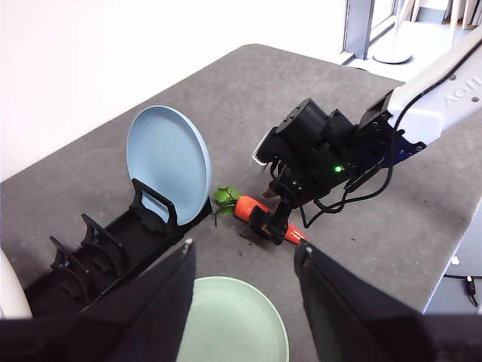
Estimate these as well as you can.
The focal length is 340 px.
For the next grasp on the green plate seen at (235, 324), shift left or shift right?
Left
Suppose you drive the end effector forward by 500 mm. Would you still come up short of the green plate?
No
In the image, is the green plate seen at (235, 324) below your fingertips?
Yes
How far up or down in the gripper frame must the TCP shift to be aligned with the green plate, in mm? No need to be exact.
273 mm down
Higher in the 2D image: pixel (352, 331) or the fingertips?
The fingertips
